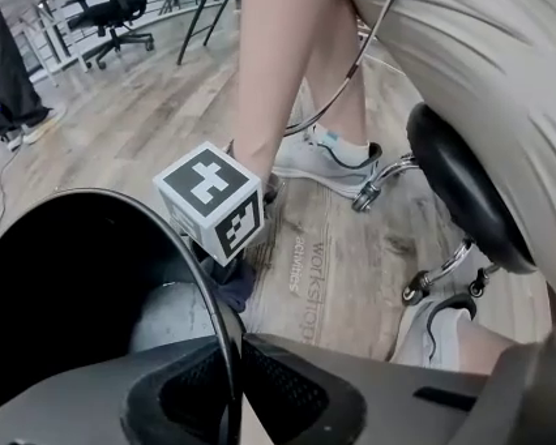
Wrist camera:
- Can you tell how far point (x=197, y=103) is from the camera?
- The camera sees point (x=197, y=103) at a depth of 23.6 inches.
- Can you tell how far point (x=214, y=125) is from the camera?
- The camera sees point (x=214, y=125) at a depth of 21.0 inches.
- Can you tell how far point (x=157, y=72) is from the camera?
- The camera sees point (x=157, y=72) at a depth of 30.7 inches.
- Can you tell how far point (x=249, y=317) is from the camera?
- The camera sees point (x=249, y=317) at a depth of 11.5 inches.
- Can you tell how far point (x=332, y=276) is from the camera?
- The camera sees point (x=332, y=276) at a depth of 13.8 inches.
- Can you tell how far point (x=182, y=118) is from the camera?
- The camera sees point (x=182, y=118) at a depth of 21.5 inches.
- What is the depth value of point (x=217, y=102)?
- Looking through the camera, point (x=217, y=102) is about 24.0 inches away.
